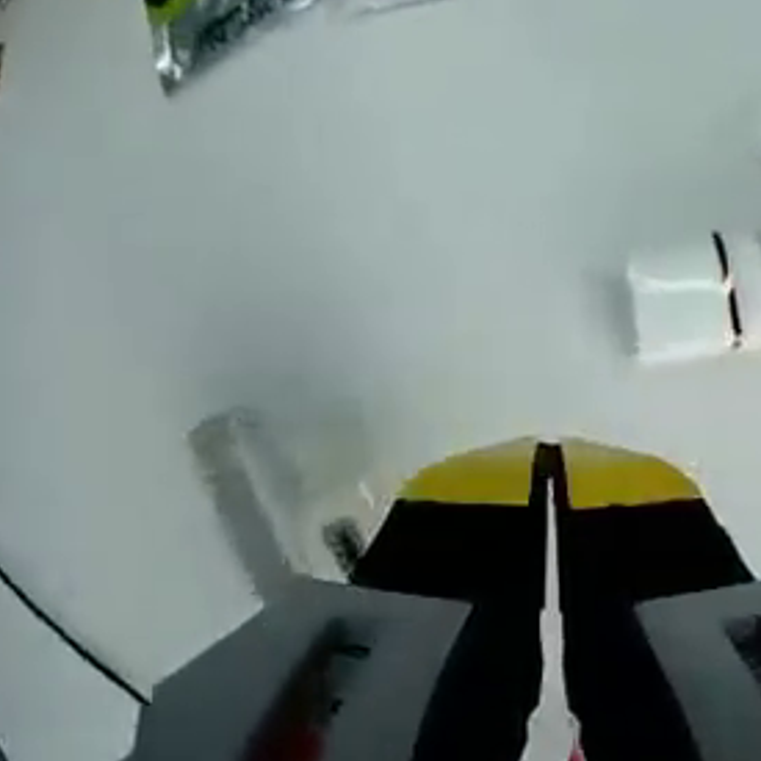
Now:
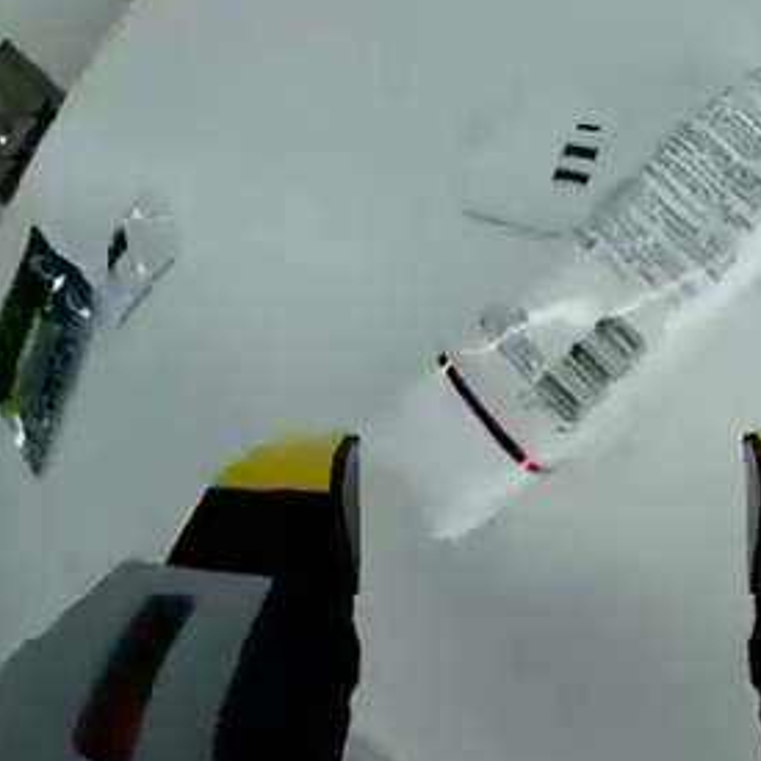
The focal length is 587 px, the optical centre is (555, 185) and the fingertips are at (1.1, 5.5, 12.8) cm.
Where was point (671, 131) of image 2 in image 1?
out of view
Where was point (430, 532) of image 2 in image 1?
[635, 352]
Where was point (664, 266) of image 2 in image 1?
out of view
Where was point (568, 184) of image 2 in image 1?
out of view
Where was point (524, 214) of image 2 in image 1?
out of view
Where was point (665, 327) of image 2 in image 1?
out of view
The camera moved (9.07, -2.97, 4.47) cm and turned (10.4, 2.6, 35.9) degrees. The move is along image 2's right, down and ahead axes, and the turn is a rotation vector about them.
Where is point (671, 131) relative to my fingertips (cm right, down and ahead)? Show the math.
In image 1: out of view, so can't triangulate
Depth by eye ≈ 19.4 cm
Right of the camera = (x − centre x) × depth / focal length = (671 − 555) × 19.4 / 587 = 3.8 cm
Down from the camera = (y − centre y) × depth / focal length = (131 − 185) × 19.4 / 587 = -1.8 cm
Offset = (right, down, depth) − fingertips = (3.8, -1.8, 19.4) − (1.1, 5.5, 12.8) = (2.7, -7.3, 6.6) cm
If I closed now, would that point be between the fingertips? no
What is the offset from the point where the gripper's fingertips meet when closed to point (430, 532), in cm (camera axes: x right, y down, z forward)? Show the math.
In image 1: (635, 352)
Lens distortion: too large to triangulate
Depth by eye ≈ 14.8 cm
Right of the camera ≈ -3.7 cm
Down from the camera ≈ 10.2 cm
Offset = (right, down, depth) − fingertips = (-3.7, 10.2, 14.8) − (1.1, 5.5, 12.8) = (-4.8, 4.7, 2.0) cm
If I closed now, would that point be between the fingertips? no
